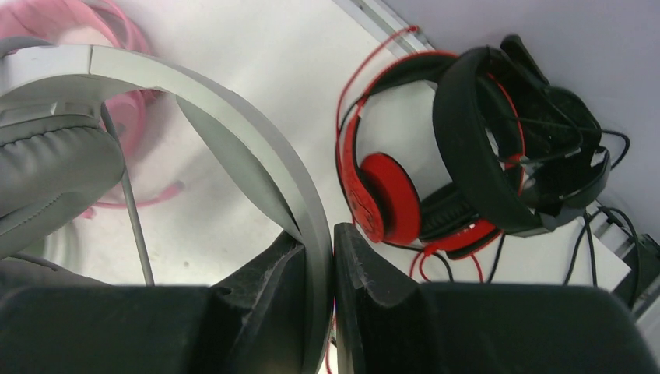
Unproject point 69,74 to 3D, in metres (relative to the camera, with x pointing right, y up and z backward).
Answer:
(-0.080, 0.035, -0.104)

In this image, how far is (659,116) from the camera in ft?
0.90

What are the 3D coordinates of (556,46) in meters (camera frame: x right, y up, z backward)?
(0.200, 0.122, -0.290)

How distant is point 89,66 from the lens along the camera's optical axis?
0.337 feet

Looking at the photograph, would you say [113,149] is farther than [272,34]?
No

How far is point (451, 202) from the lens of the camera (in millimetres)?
268

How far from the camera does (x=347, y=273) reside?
8.7 centimetres

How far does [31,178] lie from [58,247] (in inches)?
12.02

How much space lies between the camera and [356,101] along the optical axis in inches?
12.25

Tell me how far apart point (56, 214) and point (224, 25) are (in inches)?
11.68

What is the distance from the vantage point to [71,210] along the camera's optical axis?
0.14 m

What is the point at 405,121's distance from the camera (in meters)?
0.36

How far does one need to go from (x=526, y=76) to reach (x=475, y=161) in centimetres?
13.6

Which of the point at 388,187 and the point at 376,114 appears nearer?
the point at 388,187

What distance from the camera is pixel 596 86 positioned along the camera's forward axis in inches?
11.54

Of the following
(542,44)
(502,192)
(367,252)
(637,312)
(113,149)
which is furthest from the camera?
(637,312)

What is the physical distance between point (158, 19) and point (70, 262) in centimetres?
27.7
